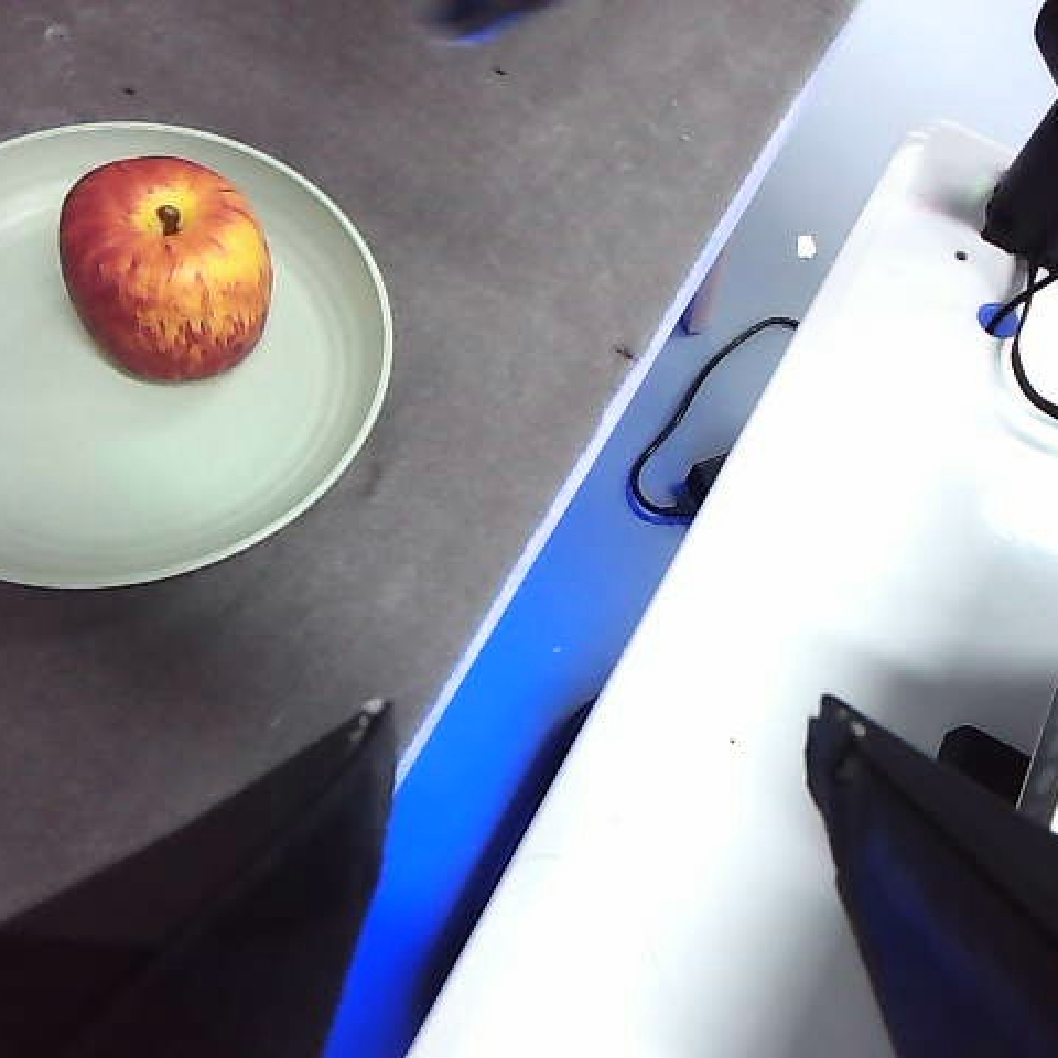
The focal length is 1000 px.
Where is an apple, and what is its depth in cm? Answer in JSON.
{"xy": [166, 265], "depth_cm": 34.4}
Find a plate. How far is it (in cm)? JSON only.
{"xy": [303, 419], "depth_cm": 38.4}
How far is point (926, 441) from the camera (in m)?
0.427
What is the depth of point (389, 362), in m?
0.380
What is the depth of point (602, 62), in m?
0.486
